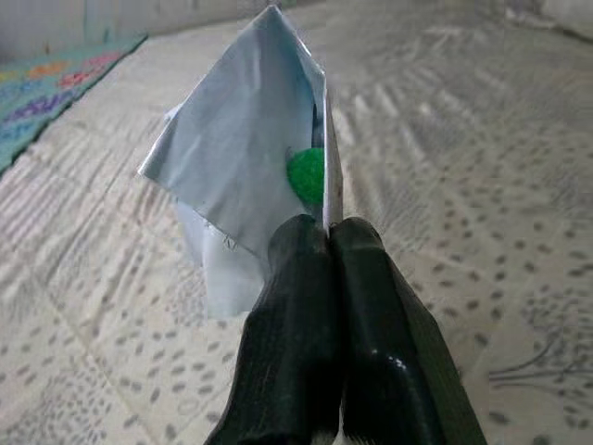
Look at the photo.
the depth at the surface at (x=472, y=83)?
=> 19.8in, roughly.
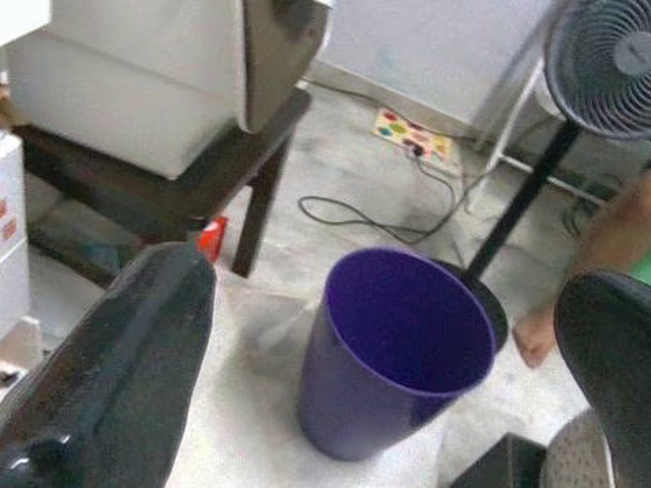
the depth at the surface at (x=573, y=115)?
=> 34.0in, roughly.
